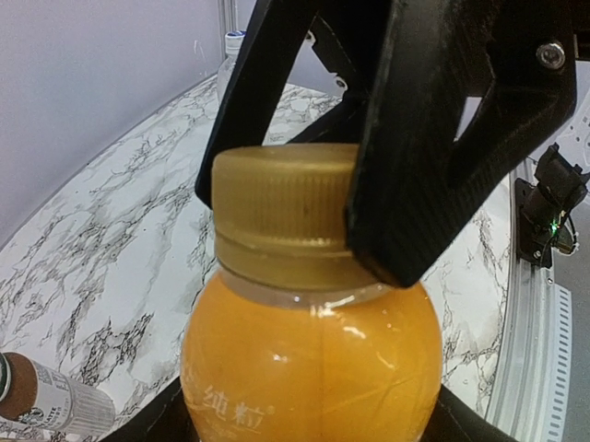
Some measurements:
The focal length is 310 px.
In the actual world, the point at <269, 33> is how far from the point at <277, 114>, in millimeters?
About 539 millimeters.

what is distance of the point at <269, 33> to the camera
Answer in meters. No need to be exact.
About 0.06 meters.

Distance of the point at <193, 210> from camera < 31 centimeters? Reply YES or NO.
NO.

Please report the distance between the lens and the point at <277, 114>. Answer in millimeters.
About 574 millimeters.

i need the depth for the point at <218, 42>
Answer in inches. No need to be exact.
About 27 inches.

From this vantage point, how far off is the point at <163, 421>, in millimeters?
About 64 millimeters.

